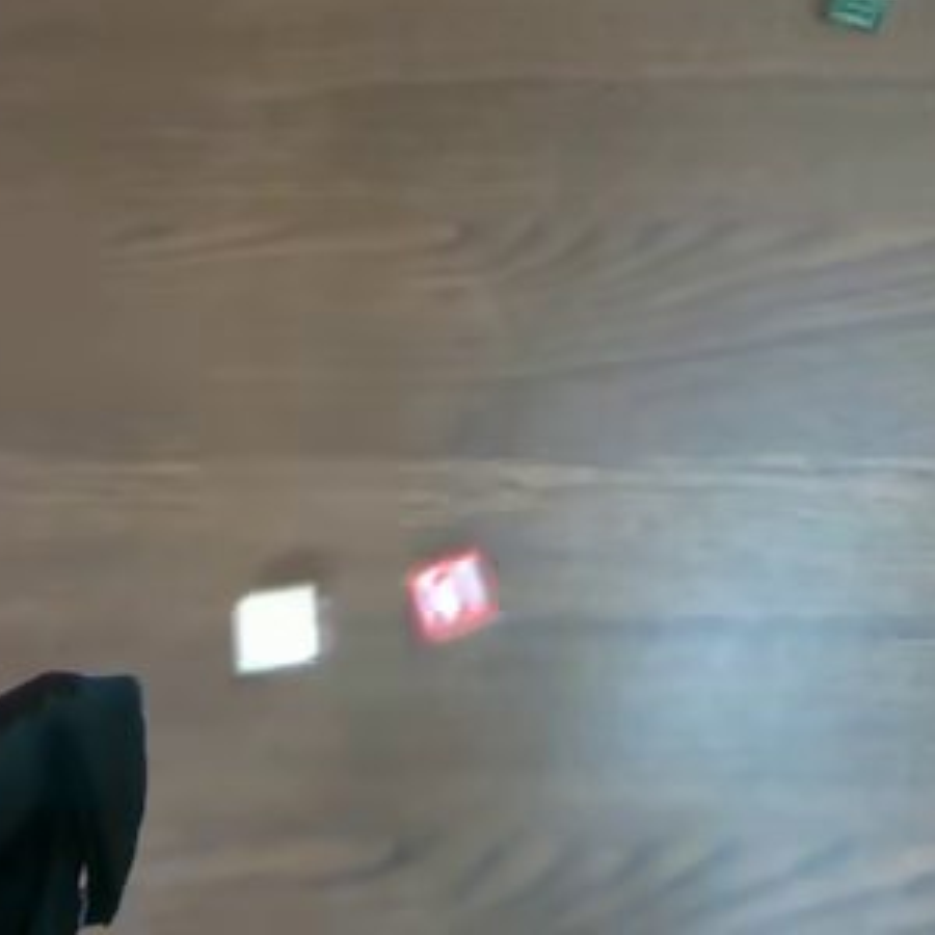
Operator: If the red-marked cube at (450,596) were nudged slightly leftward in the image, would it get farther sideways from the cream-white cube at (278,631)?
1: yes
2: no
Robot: 2
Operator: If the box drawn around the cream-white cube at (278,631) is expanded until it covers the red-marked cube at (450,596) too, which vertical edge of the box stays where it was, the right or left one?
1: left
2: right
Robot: 1
